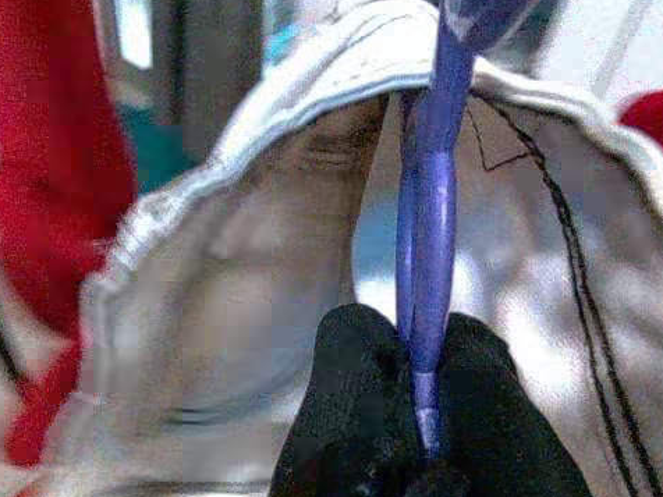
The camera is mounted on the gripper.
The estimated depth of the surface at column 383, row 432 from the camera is 6.4 cm.
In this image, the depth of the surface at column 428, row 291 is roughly 7.7 cm.
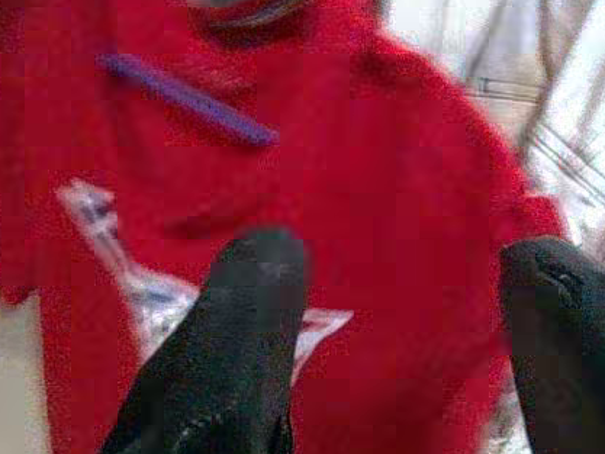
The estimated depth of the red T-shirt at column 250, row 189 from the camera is 28.3 cm.
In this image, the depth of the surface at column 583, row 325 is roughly 6.9 cm.
